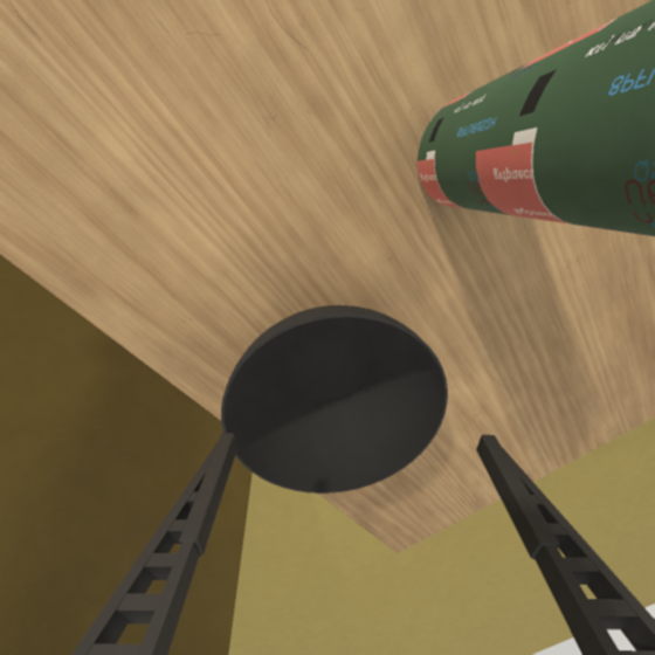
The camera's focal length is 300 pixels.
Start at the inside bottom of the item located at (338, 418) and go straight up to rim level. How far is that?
Approximately 6 cm.
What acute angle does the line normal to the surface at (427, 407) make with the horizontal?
Approximately 13 degrees.
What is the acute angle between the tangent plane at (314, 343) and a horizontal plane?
Approximately 0 degrees.
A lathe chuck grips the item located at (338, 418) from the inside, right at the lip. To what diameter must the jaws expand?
Approximately 12 cm.
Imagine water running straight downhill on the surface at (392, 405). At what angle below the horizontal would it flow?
Approximately 55 degrees.
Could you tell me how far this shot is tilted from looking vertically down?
Approximately 27 degrees.
